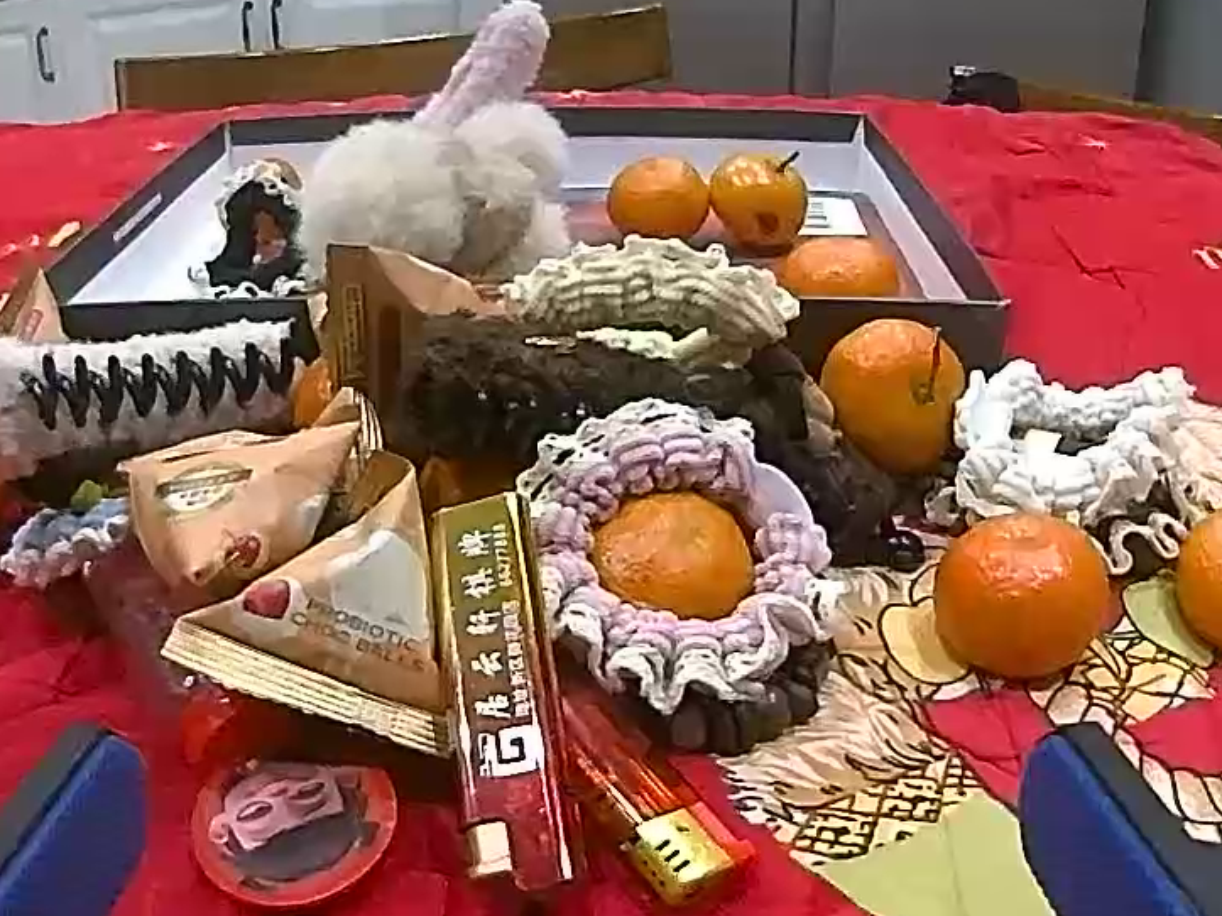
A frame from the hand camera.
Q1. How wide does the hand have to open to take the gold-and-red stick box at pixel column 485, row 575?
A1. Around 1.9 cm across.

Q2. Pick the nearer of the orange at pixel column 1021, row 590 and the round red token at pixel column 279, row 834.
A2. It looks like the round red token is nearer.

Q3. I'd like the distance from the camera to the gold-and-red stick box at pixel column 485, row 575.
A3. Estimated at 19.2 cm.

